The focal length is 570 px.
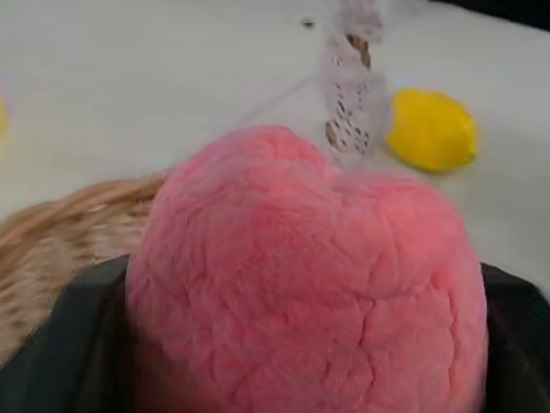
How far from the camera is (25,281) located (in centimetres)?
21.8

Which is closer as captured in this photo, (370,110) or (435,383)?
(435,383)

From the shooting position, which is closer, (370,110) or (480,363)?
(480,363)

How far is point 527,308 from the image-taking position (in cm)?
7.3

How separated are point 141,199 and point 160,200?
0.529 feet

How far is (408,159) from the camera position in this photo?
40.2 cm

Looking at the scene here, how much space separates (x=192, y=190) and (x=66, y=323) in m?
0.023

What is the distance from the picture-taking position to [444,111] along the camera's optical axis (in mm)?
393

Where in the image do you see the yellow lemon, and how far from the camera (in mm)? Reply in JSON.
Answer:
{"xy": [434, 130], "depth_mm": 393}

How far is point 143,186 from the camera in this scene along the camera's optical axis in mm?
230

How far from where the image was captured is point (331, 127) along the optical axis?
0.205 m

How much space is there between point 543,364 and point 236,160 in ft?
0.142

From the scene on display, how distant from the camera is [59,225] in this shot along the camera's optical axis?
22.1 cm

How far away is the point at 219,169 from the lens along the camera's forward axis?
0.075 meters

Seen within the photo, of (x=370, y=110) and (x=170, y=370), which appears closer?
(x=170, y=370)

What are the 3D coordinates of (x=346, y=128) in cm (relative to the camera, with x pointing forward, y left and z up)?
(20.3, -2.5, 2.7)

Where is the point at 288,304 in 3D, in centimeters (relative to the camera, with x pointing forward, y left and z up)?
(6.5, -0.1, -1.1)

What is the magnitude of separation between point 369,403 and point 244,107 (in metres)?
0.411
